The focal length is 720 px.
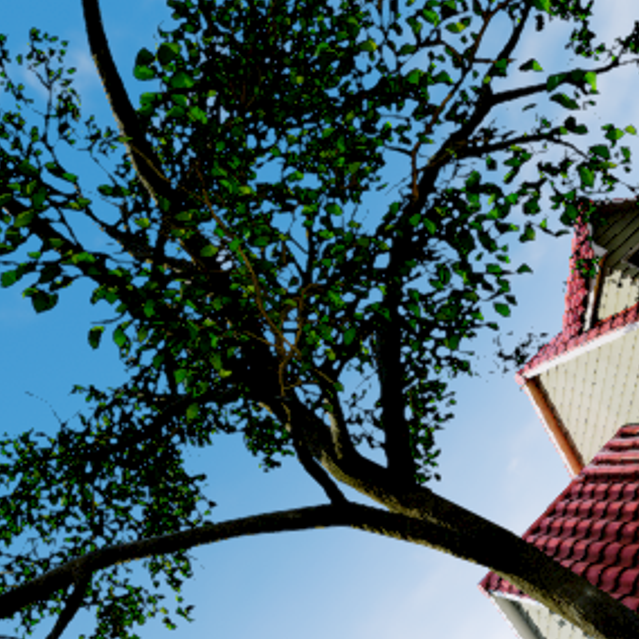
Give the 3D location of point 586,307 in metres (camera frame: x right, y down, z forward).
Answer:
(5.90, -0.23, 15.32)

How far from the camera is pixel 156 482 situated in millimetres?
12823

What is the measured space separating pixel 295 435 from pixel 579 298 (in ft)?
32.7

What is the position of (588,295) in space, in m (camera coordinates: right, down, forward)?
(5.85, -0.47, 15.08)

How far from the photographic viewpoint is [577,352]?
15.5 m

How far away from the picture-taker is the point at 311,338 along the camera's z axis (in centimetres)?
647

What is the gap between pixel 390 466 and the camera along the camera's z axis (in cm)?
961

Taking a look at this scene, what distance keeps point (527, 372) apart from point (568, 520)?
4538mm

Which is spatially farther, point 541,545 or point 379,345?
point 541,545

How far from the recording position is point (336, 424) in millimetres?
9537

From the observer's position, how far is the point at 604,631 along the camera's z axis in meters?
7.52

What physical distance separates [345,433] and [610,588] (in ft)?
18.1

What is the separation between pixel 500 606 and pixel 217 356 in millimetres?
10267

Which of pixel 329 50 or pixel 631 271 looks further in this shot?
pixel 631 271

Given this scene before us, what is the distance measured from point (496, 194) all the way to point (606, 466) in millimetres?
11173

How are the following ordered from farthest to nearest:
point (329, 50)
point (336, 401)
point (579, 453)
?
point (579, 453), point (336, 401), point (329, 50)

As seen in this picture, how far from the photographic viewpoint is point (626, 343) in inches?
571

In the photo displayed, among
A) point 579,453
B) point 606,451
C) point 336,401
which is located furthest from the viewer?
point 579,453

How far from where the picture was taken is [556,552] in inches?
518

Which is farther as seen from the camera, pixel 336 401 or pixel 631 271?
pixel 631 271

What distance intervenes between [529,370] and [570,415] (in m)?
1.66

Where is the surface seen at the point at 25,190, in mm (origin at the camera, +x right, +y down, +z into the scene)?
(-1761, -756, 4796)

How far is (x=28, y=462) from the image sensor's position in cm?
1108
